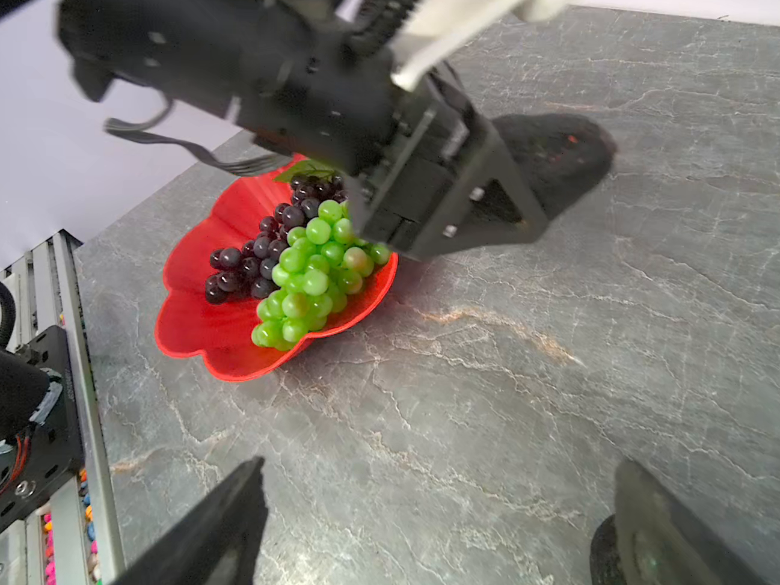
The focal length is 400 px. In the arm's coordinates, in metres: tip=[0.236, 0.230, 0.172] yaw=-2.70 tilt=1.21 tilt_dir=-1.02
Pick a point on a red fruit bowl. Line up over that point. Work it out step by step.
Red fruit bowl: at (196, 328)
Spot straight below the gripper: (521, 566)
Error right in the image ≈ -0.241 m
Error up in the image ≈ 0.156 m
Image right, in the arm's axes = (cos(yaw), sin(yaw)) = (cos(-2.70), sin(-2.70)) = (-0.904, -0.427)
Image up, in the arm's axes = (-sin(yaw), cos(yaw)) = (0.427, -0.904)
Move = error right × image right + error up × image up = -0.241 × (-0.904, -0.427) + 0.156 × (0.427, -0.904) = (0.284, -0.038) m
Target = tip + move = (0.236, 0.230) + (0.284, -0.038) = (0.520, 0.192) m
Distance to move = √(0.284² + (-0.038)²) = 0.287 m
Lined up before the move (within 0.02 m)? 0.287 ≥ 0.02, so no
